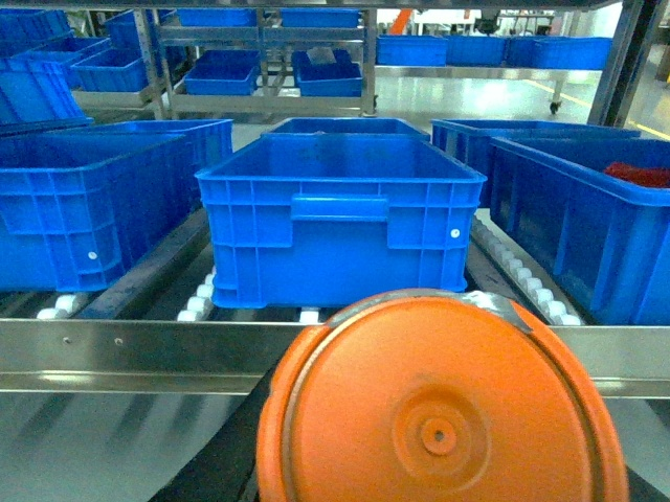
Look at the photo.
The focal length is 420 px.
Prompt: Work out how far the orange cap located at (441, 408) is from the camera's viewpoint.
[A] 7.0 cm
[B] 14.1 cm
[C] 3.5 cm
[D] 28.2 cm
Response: [A]

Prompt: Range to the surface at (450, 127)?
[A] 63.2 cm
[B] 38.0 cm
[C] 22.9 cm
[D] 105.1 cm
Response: [D]

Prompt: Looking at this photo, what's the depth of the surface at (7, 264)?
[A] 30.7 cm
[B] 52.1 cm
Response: [B]

